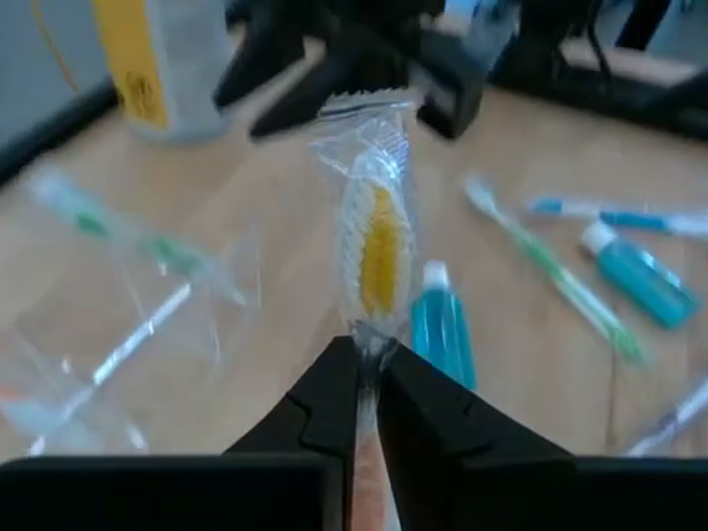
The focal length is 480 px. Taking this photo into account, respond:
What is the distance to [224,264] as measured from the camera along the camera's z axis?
13.86 inches

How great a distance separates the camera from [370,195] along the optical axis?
3.76 inches

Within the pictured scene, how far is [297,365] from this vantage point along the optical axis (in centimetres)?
30.3

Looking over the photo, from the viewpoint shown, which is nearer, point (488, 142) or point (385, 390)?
point (385, 390)

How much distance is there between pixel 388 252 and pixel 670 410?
29.7 centimetres

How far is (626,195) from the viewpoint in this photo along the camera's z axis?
17.74 inches

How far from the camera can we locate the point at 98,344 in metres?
0.298

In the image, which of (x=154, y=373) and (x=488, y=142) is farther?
(x=488, y=142)

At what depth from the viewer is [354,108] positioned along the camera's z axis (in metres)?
0.268

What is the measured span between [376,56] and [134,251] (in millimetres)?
230

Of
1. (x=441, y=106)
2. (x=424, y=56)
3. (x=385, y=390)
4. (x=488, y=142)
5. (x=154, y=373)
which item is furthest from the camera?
(x=488, y=142)

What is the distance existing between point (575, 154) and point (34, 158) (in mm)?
507

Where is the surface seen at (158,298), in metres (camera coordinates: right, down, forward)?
(-0.138, 0.023, 0.326)

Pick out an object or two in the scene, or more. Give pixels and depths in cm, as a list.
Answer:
- wrapped yellow-bristled toothbrush (376, 252): 9.8 cm

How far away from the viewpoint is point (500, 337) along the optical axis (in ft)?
1.093

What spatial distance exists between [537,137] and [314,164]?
0.232 metres

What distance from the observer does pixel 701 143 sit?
0.517 meters

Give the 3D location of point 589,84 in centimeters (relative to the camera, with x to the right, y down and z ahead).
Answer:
(25.5, -19.7, 53.9)
